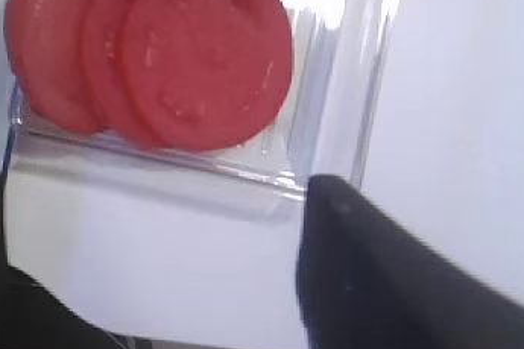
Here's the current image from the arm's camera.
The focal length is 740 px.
the tomato slices @ (149,49) from gripper fingertips	6.2in
